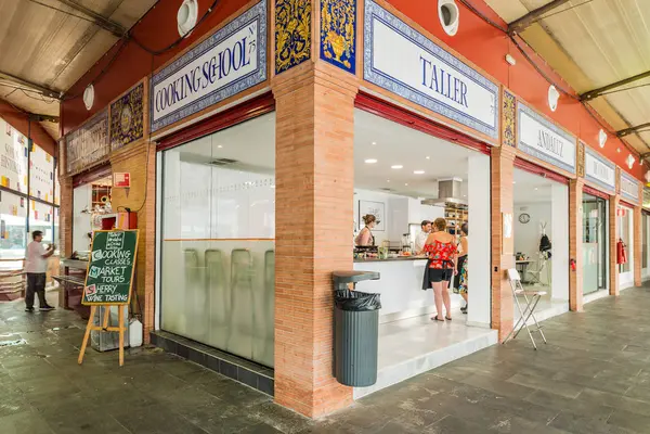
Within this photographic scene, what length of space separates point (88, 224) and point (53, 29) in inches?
154

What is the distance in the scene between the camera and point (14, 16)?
574 centimetres

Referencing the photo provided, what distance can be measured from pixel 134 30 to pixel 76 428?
525 cm

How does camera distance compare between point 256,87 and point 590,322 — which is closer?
point 256,87

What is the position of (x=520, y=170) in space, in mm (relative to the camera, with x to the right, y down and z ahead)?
(3428, -807, 7141)

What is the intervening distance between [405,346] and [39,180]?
1032cm

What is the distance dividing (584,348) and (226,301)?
15.1ft

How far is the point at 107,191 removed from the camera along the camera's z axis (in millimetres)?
8570

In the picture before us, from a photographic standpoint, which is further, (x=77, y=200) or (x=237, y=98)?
(x=77, y=200)

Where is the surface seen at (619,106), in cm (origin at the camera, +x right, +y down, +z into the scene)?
(689, -258, 954)

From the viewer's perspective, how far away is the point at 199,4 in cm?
453

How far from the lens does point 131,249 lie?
494 cm

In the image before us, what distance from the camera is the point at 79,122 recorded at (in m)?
7.87

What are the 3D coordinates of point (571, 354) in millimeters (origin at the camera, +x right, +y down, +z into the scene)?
(3056, 1699, 5051)

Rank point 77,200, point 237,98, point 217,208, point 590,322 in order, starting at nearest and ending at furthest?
point 237,98
point 217,208
point 590,322
point 77,200

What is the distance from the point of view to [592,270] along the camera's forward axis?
10031mm

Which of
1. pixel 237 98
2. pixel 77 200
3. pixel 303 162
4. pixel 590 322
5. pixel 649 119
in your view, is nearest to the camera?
pixel 303 162

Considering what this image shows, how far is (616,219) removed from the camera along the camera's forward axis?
37.3 ft

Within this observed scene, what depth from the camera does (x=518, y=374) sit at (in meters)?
4.22

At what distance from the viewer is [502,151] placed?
5.65m

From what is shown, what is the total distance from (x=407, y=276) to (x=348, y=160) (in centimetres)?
342

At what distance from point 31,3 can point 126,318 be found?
14.4 feet

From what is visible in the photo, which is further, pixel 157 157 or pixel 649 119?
pixel 649 119
